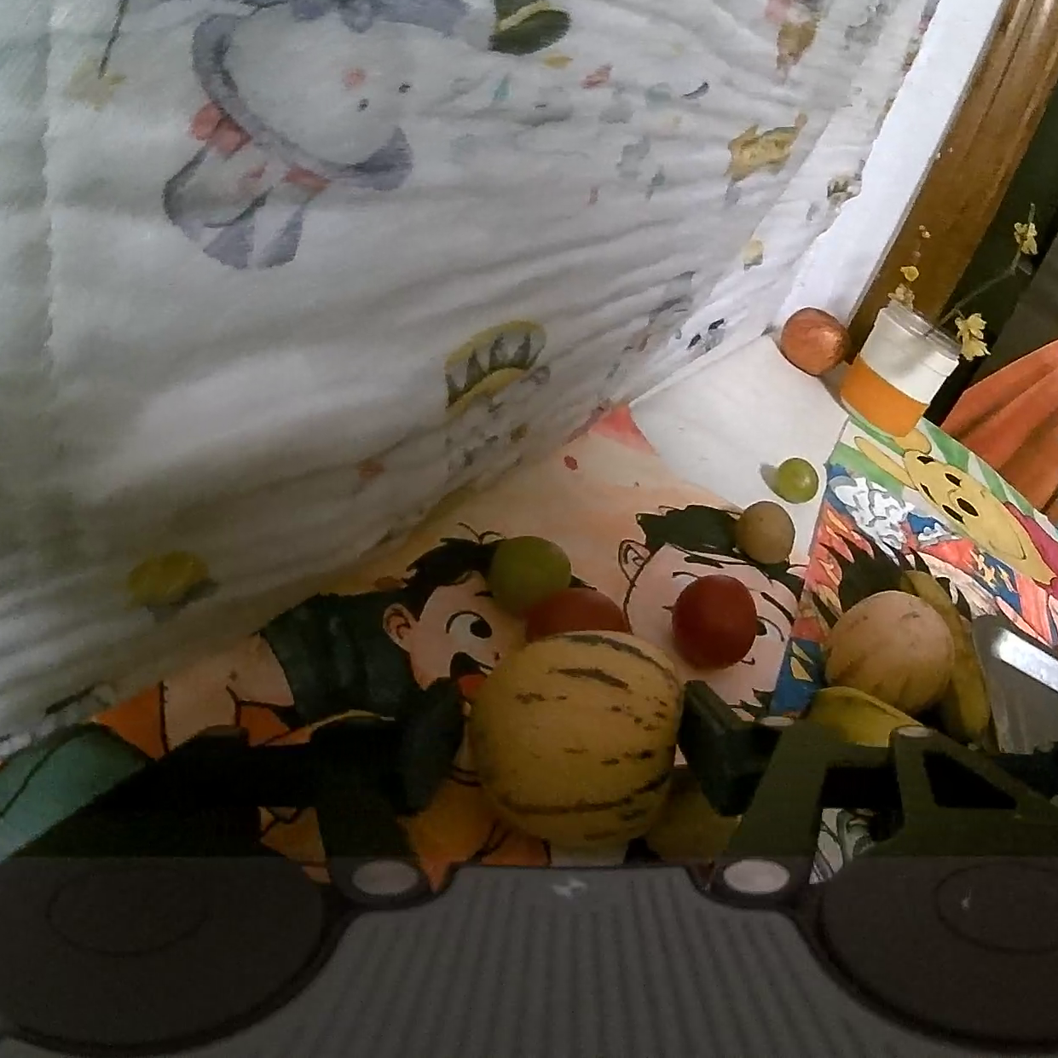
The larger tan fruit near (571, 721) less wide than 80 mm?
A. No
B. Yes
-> B
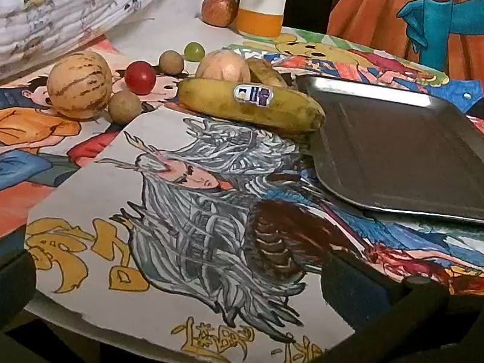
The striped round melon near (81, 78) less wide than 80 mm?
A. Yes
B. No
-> A
